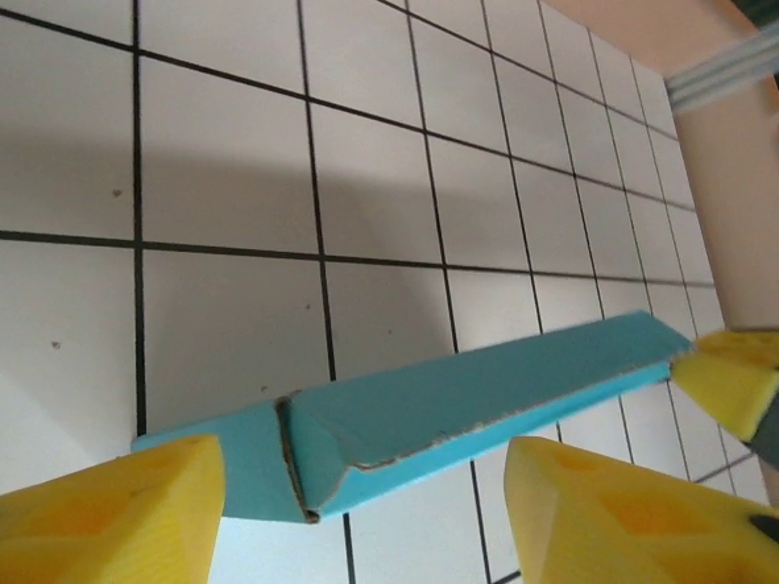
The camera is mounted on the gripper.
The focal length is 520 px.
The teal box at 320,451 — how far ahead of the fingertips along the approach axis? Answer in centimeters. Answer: 1.3
